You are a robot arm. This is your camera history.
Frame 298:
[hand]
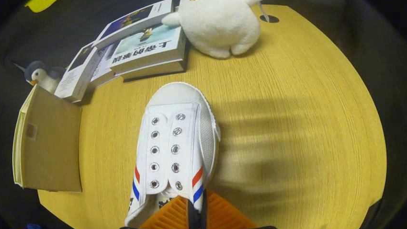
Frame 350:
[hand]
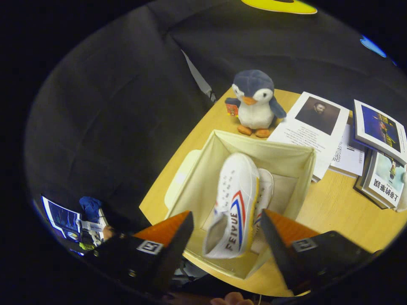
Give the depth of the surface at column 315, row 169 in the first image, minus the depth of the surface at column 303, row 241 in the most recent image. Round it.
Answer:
5 in
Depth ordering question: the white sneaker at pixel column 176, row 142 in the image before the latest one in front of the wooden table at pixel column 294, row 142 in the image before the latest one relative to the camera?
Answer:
yes
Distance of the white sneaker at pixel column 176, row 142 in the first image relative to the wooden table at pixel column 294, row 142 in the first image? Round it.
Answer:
roughly 7 in
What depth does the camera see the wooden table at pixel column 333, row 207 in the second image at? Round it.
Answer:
roughly 8 in
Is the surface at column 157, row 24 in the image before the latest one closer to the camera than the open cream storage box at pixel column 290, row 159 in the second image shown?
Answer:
no
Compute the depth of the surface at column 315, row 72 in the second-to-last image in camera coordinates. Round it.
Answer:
roughly 10 in
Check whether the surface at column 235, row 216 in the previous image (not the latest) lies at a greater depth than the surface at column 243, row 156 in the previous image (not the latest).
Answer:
no
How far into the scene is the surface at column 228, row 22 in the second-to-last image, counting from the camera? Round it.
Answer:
roughly 9 in
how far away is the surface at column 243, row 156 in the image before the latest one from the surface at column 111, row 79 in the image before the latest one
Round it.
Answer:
roughly 15 in
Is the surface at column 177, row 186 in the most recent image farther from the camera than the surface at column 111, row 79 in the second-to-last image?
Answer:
yes
